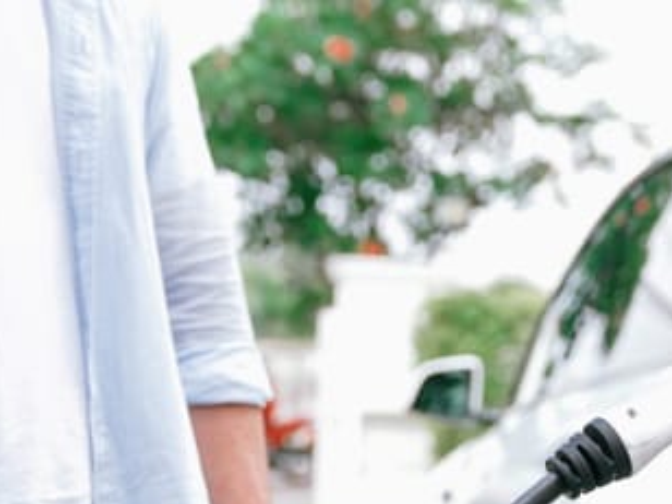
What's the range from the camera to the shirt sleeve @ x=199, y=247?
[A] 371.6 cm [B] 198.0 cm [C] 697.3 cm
[B]
